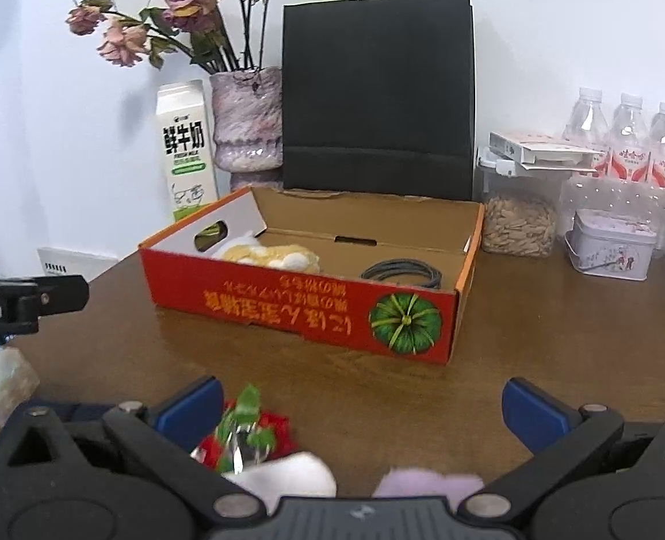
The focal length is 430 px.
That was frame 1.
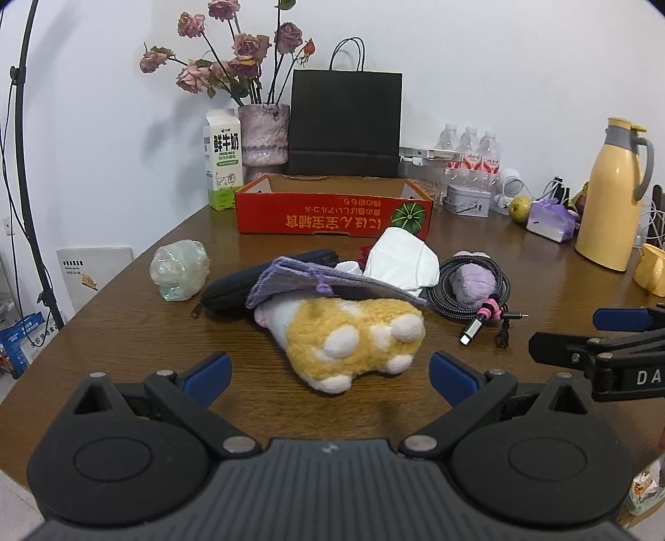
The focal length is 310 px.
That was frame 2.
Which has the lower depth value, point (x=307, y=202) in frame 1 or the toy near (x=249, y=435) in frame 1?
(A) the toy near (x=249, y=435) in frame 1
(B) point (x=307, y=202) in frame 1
(A)
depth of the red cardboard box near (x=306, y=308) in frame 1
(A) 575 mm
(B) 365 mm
(B)
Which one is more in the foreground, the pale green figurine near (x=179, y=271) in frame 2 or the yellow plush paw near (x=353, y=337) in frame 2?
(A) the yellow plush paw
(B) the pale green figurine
(A)
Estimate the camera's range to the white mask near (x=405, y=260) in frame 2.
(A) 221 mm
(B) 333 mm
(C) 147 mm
(B)
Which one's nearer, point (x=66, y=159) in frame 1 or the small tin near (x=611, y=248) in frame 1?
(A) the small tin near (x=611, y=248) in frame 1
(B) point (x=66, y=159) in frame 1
(A)
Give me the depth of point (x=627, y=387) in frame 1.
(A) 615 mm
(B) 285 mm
(B)
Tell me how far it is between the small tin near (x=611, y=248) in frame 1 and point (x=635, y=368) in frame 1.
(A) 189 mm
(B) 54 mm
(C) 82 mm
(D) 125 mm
(A)
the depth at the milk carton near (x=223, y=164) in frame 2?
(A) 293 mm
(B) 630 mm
(B)
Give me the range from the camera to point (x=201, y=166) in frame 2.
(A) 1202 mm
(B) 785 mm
(B)
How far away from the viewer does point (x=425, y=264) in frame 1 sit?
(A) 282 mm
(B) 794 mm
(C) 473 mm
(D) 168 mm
(C)
